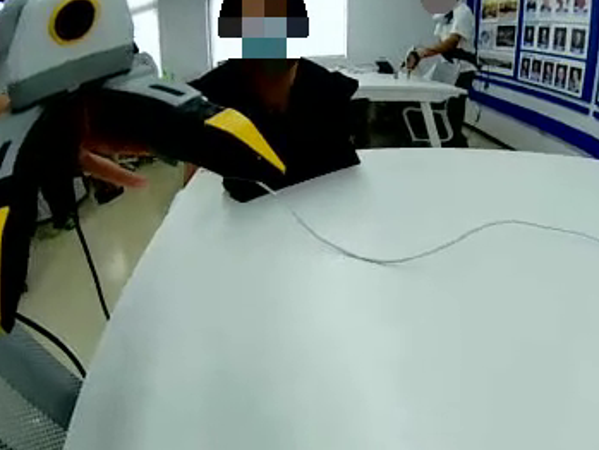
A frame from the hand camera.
> Say how far the spot at pixel 543,165 is from the spot at pixel 72,234.
[A] 3.17 meters
[B] 1.77 meters
[C] 5.70 meters
[D] 10.23 meters
[A] 3.17 meters
> Depth estimate for the spot at pixel 84,191, please.
[A] 14.61 meters
[B] 7.07 meters
[C] 3.42 meters
[C] 3.42 meters
> Tell me: the spot at pixel 543,165 or the spot at pixel 72,234, which is nearer the camera?
[A] the spot at pixel 543,165
[B] the spot at pixel 72,234
[A] the spot at pixel 543,165
> If I'm looking through this camera, how far away is the spot at pixel 376,43?
[A] 1.09 meters
[B] 2.60 meters
[C] 1.68 meters
[D] 4.03 meters
[D] 4.03 meters
